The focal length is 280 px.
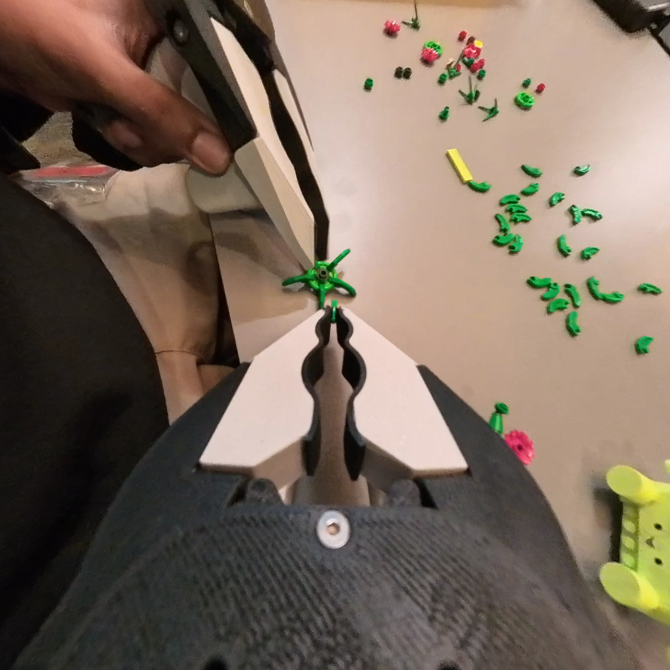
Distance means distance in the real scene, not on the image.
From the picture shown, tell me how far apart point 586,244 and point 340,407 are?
24.3cm

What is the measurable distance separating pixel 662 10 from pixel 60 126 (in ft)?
2.265

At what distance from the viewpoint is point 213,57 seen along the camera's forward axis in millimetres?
101

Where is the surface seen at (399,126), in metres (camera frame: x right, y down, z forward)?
(0.054, -0.174, 0.234)

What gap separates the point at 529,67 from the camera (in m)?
0.293

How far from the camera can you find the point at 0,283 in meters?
0.119

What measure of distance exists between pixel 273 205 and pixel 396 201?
0.113 m

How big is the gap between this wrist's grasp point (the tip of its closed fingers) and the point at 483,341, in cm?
10.6

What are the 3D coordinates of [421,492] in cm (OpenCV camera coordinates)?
(1.9, 3.4, 6.1)

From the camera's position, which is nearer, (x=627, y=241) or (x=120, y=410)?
(x=120, y=410)

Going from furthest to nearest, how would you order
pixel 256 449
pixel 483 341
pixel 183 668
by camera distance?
pixel 483 341, pixel 256 449, pixel 183 668

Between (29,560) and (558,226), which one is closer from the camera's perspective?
(29,560)

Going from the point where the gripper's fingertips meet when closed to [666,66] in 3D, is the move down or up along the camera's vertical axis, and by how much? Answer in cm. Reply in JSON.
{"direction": "up", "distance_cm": 31.6}

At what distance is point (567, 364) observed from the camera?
0.191 meters

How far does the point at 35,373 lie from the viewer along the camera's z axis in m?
0.114

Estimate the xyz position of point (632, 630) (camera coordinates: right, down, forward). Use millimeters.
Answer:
(156, 155, 147)

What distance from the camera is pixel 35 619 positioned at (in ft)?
0.334

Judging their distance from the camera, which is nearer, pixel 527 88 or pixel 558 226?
pixel 558 226

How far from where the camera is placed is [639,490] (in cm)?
14.6

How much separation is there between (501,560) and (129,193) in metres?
0.302

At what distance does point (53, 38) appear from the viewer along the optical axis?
0.110 m

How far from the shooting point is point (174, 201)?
0.226 m

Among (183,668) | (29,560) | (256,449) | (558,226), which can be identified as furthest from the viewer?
(558,226)

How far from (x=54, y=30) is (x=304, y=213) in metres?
0.115

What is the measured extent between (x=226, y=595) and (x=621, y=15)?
653 mm

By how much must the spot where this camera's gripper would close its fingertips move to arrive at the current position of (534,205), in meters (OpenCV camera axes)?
(0.165, -0.093, 0.080)

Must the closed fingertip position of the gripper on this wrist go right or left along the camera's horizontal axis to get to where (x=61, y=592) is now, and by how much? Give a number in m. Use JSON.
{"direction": "left", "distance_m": 0.105}
